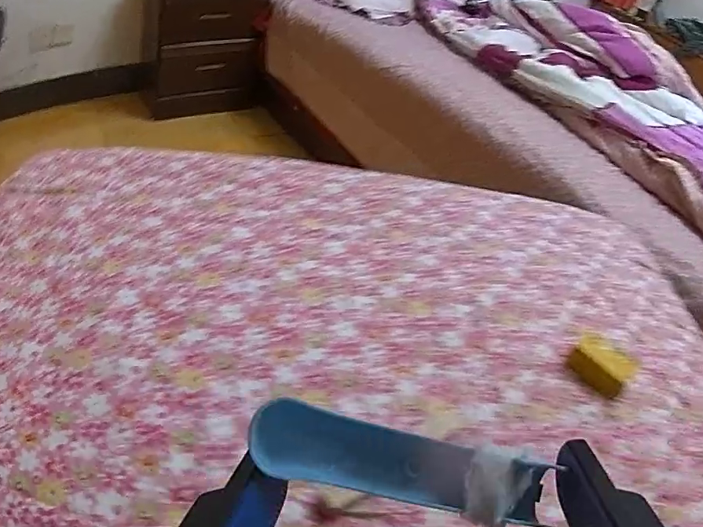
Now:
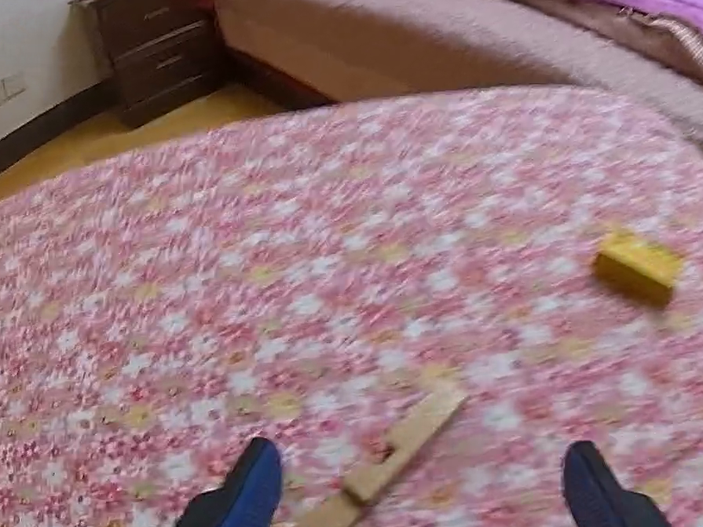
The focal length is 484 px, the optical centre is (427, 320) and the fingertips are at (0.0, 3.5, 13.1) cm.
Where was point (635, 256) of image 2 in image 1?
[601, 356]
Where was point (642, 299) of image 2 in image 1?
[598, 390]
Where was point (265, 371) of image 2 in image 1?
[305, 371]
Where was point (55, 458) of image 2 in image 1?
[100, 391]
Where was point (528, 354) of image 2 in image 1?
[507, 409]
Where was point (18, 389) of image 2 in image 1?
[68, 323]
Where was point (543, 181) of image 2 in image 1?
[542, 282]
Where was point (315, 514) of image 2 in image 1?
[336, 485]
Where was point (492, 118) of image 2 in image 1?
[509, 220]
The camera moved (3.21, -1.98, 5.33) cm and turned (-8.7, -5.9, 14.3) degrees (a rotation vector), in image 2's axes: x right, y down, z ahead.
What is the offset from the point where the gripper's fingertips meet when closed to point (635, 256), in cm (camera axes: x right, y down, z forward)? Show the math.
Match in image 1: (601, 356)
Lens distortion: too large to triangulate
Depth by eye ~ 20.8 cm
Right of the camera ~ 9.6 cm
Down from the camera ~ -2.9 cm
Offset = (right, down, depth) - fingertips = (9.6, -2.9, 20.8) - (0.0, 3.5, 13.1) = (9.6, -6.4, 7.7) cm
Between the fingers? no
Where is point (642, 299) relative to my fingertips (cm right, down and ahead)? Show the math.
Match in image 1: (598, 390)
Lens distortion: too large to triangulate
Depth by eye ~ 21.3 cm
Right of the camera ~ 10.2 cm
Down from the camera ~ -1.0 cm
Offset = (right, down, depth) - fingertips = (10.2, -1.0, 21.3) - (0.0, 3.5, 13.1) = (10.2, -4.5, 8.2) cm
Between the fingers? no
